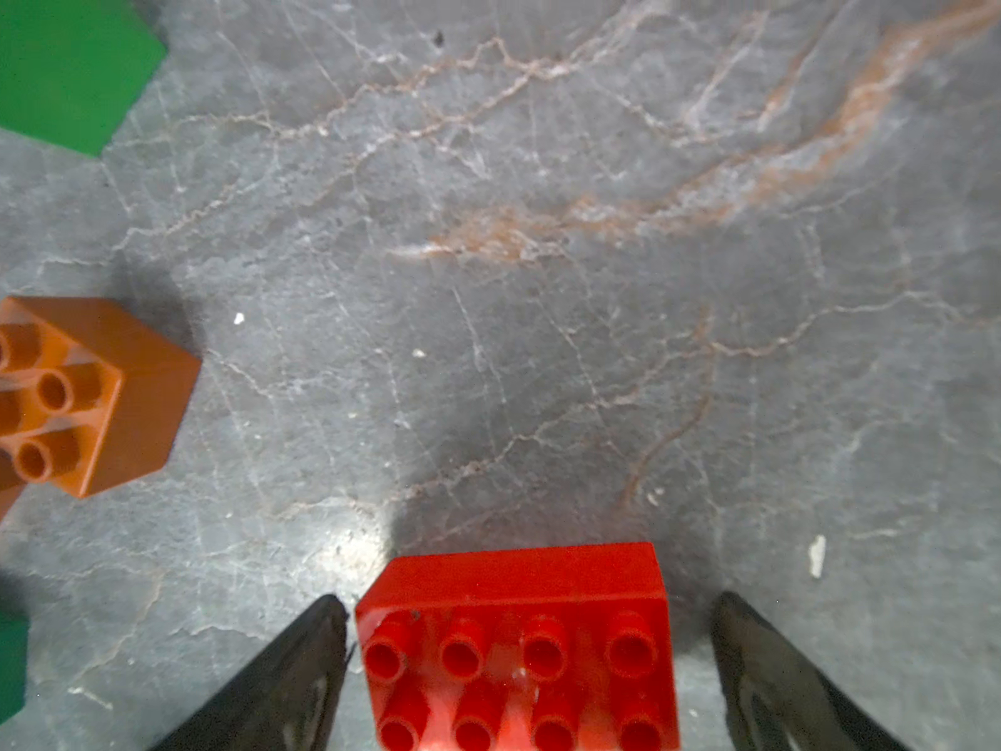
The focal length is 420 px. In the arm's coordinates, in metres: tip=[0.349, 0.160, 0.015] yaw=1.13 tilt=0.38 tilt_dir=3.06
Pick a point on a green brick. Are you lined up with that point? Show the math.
Green brick: pixel (47, 69)
Spot straight below the gripper: (531, 613)
Offset right in the picture ≈ -0.096 m
Offset up in the picture ≈ 0.108 m
Picture right, in the arm's axes = (cos(yaw), sin(yaw)) = (cos(1.13), sin(1.13)) = (0.427, 0.904)
Picture up, in the arm's axes = (-sin(yaw), cos(yaw)) = (-0.904, 0.427)
Move = offset right · picture right + offset up · picture up = -0.096 · (0.427, 0.904) + 0.108 · (-0.904, 0.427) = (-0.139, -0.041) m
New position = tip + move = (0.349, 0.160) + (-0.139, -0.041) = (0.210, 0.119) m
Distance to move = √((-0.139)² + (-0.041)²) = 0.145 m
Lined up (within 0.02 m)? 0.145 ≥ 0.02, so no
